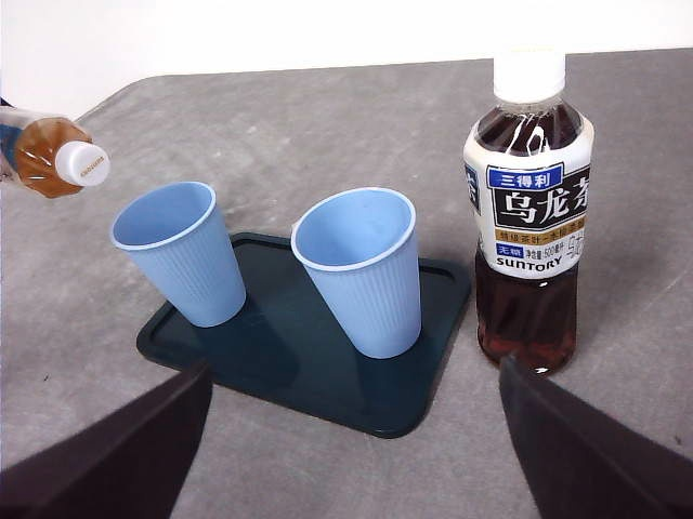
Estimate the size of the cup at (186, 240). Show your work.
Real size: about 12.2 cm
Edge pixels: (142, 195), (244, 300)
Size in pixels = sqrt((244 - 142)^2 + (300 - 195)^2) = 146 px
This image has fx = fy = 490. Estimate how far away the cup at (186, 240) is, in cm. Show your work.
Depth = focal length * real size / size in pixels = 490 * 12.2 / 146 = 40.9 cm
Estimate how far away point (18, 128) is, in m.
0.323
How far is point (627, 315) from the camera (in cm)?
34.6
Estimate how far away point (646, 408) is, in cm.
29.7
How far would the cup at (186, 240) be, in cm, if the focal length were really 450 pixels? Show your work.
Depth = focal length * real size / size in pixels = 450 * 12.2 / 146 = 37.6 cm
